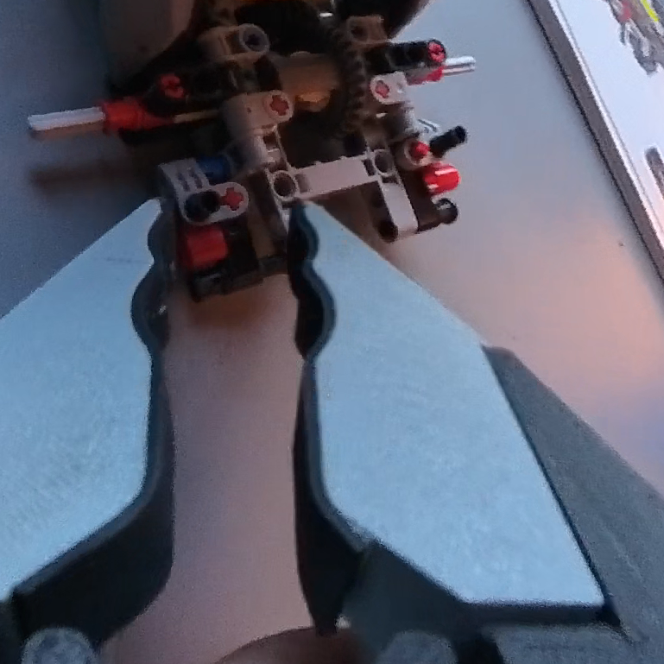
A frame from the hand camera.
Estimate the distance from the camera to the point at (x=618, y=617). Give it in millimetres. 70 mm.
Estimate the distance from the camera to the point at (x=233, y=223). Give it in millimetres. 149 mm.
Estimate the distance from the camera to the point at (x=189, y=168). Give it in millimetres. 144 mm.
Estimate the distance from the camera to the point at (x=100, y=603). Give it in millimetres. 69 mm.
If you stretched a string from the point at (x=100, y=603) straight to the point at (x=618, y=617), how long would it be? Give it in millimetres. 49 mm.
